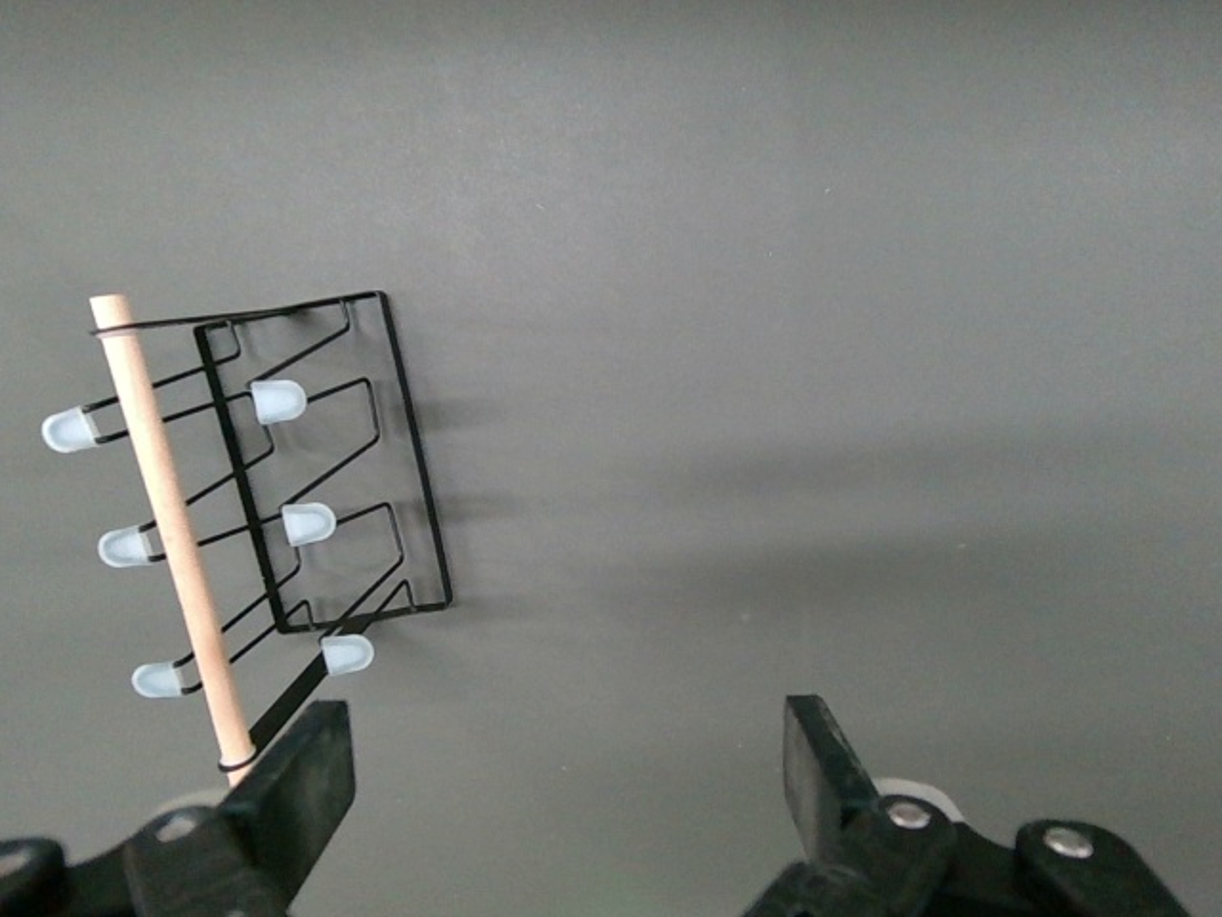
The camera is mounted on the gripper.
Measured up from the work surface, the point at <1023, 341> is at 0.0cm.
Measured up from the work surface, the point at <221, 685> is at 17.3cm.
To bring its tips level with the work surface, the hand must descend 34.7cm.
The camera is 49.2cm above the work surface.
